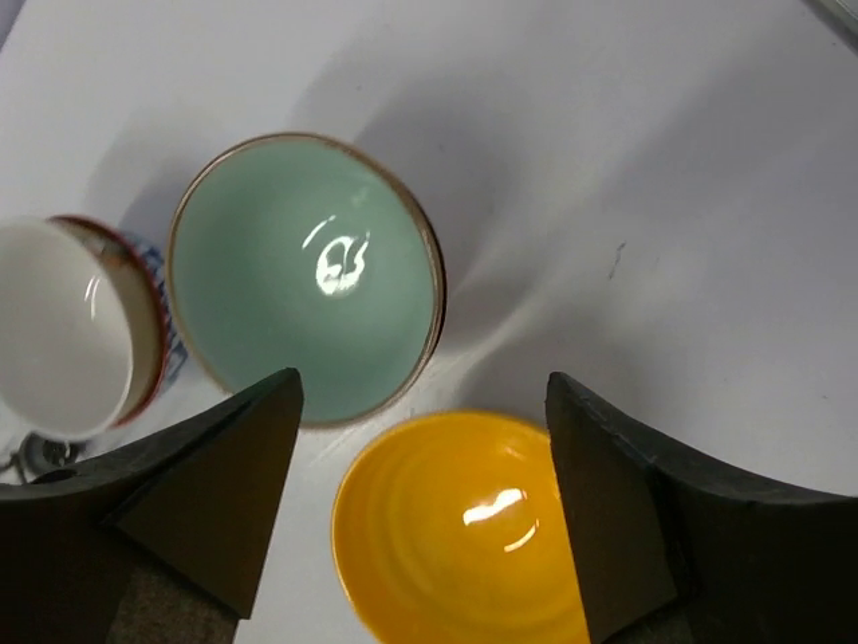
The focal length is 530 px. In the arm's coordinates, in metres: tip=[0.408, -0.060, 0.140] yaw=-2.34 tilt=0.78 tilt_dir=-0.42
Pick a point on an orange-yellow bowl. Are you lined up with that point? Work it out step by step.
Orange-yellow bowl: at (451, 542)
Where the gripper would land if lowered straight down: (511, 321)
Offset right in the picture ≈ -0.019 m
Offset up in the picture ≈ -0.102 m
Picture right, in the arm's axes = (cos(yaw), sin(yaw)) = (cos(-2.34), sin(-2.34)) = (-0.696, -0.718)
Picture up, in the arm's axes = (-sin(yaw), cos(yaw)) = (0.718, -0.696)
Move = offset right × picture right + offset up × picture up = -0.019 × (-0.696, -0.718) + (-0.102) × (0.718, -0.696) = (-0.060, 0.085) m
Goal = tip + move = (0.408, -0.060) + (-0.060, 0.085) = (0.348, 0.025) m
Distance to move = √((-0.060)² + 0.085²) = 0.104 m
Lined up (within 0.02 m)? 0.104 ≥ 0.02, so no
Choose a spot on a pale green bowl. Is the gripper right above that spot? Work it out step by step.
Pale green bowl: at (304, 264)
Where the gripper would land if lowered straight down: (511, 321)
Offset right in the picture ≈ -0.090 m
Offset up in the picture ≈ 0.028 m
Picture right, in the arm's axes = (cos(yaw), sin(yaw)) = (cos(-2.34), sin(-2.34)) = (-0.696, -0.718)
Picture up, in the arm's axes = (-sin(yaw), cos(yaw)) = (0.718, -0.696)
Move = offset right × picture right + offset up × picture up = -0.090 × (-0.696, -0.718) + 0.028 × (0.718, -0.696) = (0.083, 0.045) m
Goal = tip + move = (0.408, -0.060) + (0.083, 0.045) = (0.491, -0.015) m
Distance to move = √(0.083² + 0.045²) = 0.094 m
Lined up (within 0.02 m)? 0.094 ≥ 0.02, so no
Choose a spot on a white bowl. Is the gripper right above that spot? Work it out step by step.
White bowl: at (67, 354)
Where the gripper would land if lowered straight down: (511, 321)
Offset right in the picture ≈ -0.254 m
Offset up in the picture ≈ -0.026 m
Picture right, in the arm's axes = (cos(yaw), sin(yaw)) = (cos(-2.34), sin(-2.34)) = (-0.696, -0.718)
Picture up, in the arm's axes = (-sin(yaw), cos(yaw)) = (0.718, -0.696)
Move = offset right × picture right + offset up × picture up = -0.254 × (-0.696, -0.718) + (-0.026) × (0.718, -0.696) = (0.158, 0.200) m
Goal = tip + move = (0.408, -0.060) + (0.158, 0.200) = (0.566, 0.140) m
Distance to move = √(0.158² + 0.200²) = 0.255 m
Lined up (within 0.02 m)? 0.255 ≥ 0.02, so no
